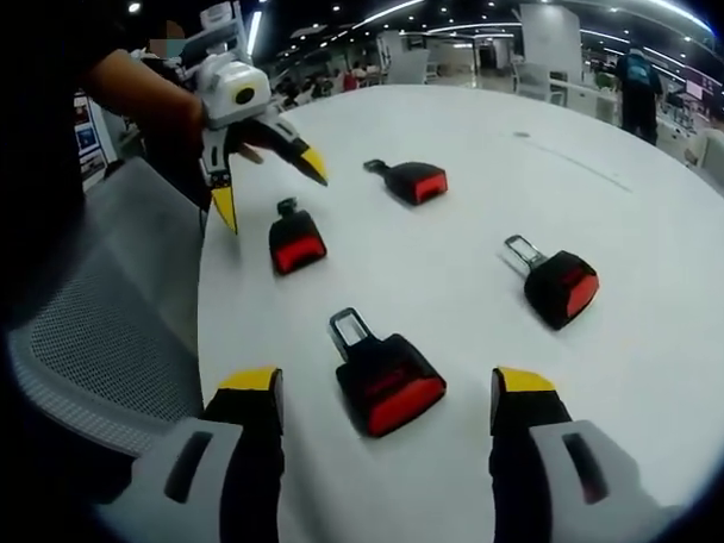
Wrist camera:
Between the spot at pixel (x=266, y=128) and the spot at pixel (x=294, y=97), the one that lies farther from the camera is the spot at pixel (x=294, y=97).
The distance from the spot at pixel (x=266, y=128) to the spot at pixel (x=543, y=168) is 40 cm.
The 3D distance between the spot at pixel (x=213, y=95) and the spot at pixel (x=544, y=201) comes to 39 cm.
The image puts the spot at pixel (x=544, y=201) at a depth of 24 cm.
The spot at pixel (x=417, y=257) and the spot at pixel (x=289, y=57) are 678 cm apart.
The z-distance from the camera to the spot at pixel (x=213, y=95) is 17 cm.
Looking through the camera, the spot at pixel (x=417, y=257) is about 22 cm away.
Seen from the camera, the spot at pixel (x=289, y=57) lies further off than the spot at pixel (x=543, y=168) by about 398 cm.
